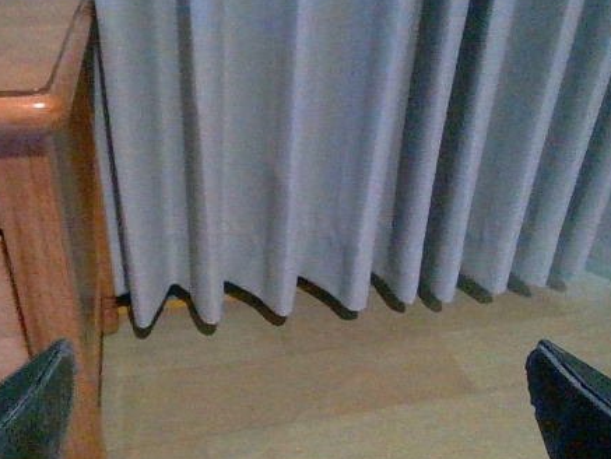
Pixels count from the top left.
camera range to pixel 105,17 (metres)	0.647
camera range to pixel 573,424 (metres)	0.091
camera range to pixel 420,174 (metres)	0.882
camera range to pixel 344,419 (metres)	0.811
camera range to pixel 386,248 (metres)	1.004
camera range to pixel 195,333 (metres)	0.934
